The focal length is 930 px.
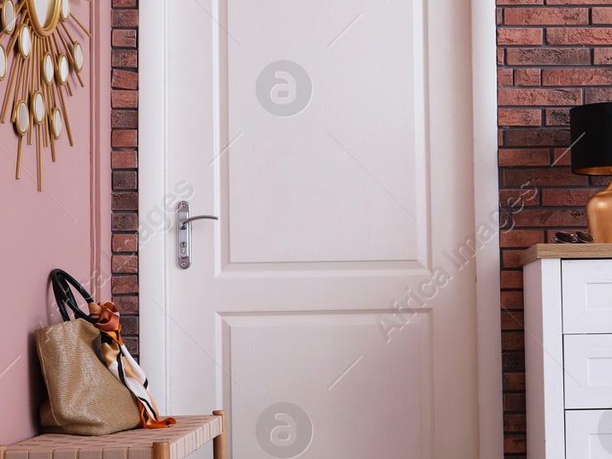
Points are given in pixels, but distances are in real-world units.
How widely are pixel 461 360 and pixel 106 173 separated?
120cm

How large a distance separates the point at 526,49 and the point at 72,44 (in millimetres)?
1301

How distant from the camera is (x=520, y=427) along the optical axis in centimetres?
274

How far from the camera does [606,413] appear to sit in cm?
233

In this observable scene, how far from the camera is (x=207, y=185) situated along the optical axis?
295cm

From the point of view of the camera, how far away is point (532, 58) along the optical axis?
9.21 feet

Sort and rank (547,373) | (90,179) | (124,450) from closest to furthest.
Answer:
(124,450)
(547,373)
(90,179)

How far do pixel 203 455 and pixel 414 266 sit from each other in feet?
2.85

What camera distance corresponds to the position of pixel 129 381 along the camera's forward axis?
2.33 metres

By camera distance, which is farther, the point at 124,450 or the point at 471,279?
the point at 471,279

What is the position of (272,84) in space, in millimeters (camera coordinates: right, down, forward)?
(-98, -449, 2955)

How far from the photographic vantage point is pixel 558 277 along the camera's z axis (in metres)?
2.37

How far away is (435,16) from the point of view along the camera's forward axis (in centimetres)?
292

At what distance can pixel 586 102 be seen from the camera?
2789 millimetres

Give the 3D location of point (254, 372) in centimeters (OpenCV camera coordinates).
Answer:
(-15, 44, 289)

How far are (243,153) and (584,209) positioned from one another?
107 centimetres

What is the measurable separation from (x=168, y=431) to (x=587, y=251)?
1.13m

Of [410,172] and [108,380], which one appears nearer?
[108,380]

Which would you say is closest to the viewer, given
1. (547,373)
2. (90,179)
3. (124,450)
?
(124,450)

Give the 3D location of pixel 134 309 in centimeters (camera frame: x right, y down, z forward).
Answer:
(-51, 24, 291)

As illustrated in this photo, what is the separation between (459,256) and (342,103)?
600mm

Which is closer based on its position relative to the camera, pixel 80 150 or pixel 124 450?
pixel 124 450

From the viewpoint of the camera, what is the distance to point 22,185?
2290 mm
